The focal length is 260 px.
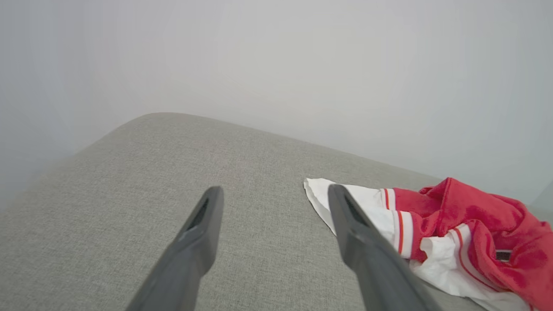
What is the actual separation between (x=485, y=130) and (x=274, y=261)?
0.679 meters

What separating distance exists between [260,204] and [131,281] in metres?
0.153

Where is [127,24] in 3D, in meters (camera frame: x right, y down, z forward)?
(-0.349, -0.307, 0.621)

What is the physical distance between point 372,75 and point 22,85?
0.832 meters

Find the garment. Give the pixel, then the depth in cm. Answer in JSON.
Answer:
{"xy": [471, 236], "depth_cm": 26.6}

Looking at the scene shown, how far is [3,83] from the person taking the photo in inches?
22.52

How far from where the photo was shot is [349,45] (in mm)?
588

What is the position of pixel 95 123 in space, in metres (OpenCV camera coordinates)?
(-0.525, -0.093, 0.755)

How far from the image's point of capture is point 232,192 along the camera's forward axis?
0.326m

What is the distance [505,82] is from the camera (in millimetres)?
589

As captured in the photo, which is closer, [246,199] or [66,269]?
[66,269]

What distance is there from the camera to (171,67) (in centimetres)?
65.7

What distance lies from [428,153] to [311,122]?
1.057 ft

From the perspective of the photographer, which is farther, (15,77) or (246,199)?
(15,77)

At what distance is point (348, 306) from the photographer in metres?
0.228

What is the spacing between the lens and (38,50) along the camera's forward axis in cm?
63.6

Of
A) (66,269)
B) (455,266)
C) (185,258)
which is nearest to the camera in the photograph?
(185,258)

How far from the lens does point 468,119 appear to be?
63.7 centimetres
